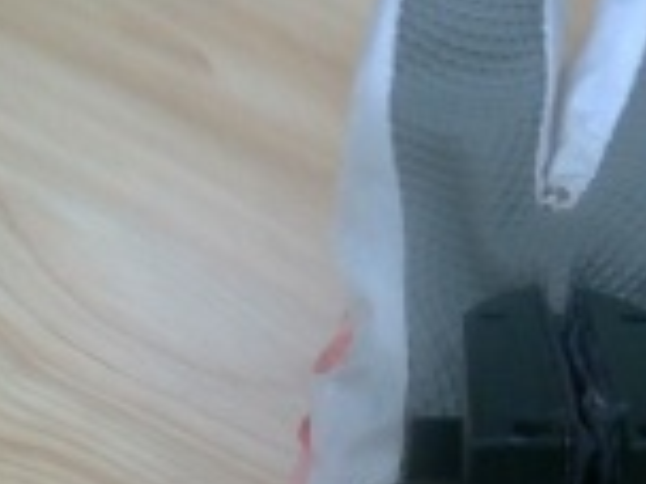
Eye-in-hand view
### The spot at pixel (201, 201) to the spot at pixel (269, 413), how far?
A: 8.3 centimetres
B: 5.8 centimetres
B

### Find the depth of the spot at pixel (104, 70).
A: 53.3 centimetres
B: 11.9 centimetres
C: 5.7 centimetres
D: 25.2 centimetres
D

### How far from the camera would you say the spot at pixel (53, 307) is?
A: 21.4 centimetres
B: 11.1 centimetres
A

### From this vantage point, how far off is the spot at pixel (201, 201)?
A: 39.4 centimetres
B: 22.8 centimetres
B

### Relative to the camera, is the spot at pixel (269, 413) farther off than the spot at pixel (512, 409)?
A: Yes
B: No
A

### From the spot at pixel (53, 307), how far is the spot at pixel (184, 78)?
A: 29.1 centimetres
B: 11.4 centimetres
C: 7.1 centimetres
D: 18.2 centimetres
C

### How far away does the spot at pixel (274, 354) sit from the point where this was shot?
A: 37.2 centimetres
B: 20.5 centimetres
B

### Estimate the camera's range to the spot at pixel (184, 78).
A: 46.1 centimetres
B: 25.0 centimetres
B

